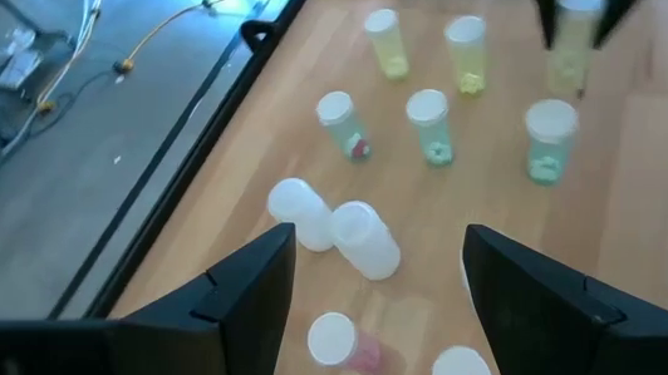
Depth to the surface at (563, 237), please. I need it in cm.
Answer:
39.0 centimetres.
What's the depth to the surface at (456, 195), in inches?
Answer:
11.5 inches.
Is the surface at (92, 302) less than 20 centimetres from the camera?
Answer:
No.
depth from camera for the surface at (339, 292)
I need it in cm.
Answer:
28.9 centimetres.
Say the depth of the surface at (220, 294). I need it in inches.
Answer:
2.7 inches.
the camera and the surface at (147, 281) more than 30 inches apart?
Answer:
No.
